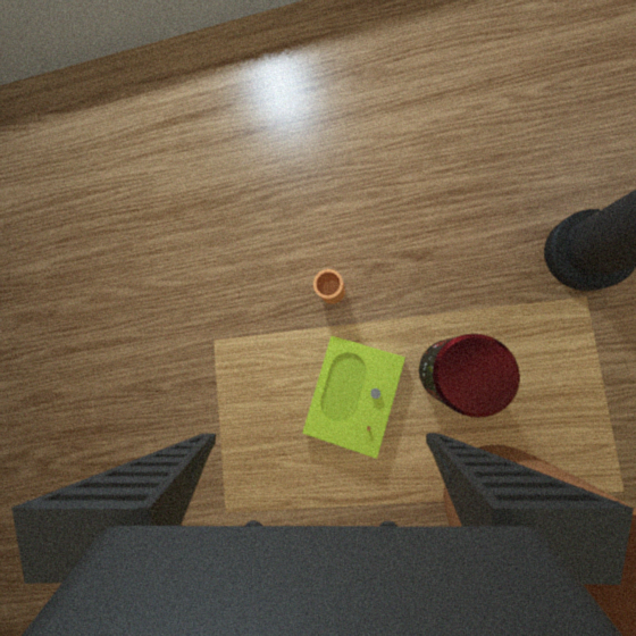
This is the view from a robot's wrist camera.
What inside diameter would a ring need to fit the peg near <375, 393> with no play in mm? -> 11
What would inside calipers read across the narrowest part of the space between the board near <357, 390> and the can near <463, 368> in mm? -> 18
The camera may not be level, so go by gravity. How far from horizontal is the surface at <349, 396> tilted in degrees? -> 0
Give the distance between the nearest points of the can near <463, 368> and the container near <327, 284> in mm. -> 116
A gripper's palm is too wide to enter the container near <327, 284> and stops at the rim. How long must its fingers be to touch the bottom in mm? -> 44
